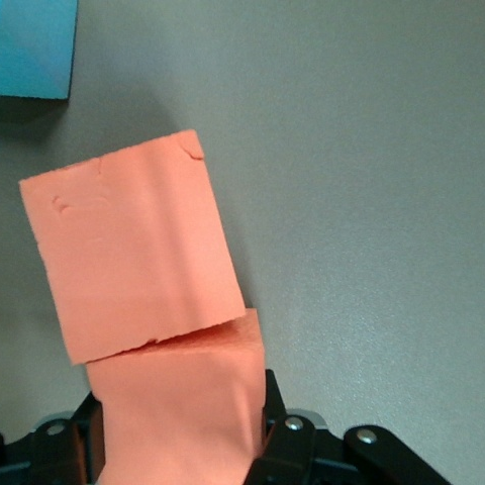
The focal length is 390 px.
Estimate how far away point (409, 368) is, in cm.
18.3
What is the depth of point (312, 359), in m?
0.183
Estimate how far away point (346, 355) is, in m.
0.182
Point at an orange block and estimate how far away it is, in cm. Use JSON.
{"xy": [182, 398], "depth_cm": 12.1}
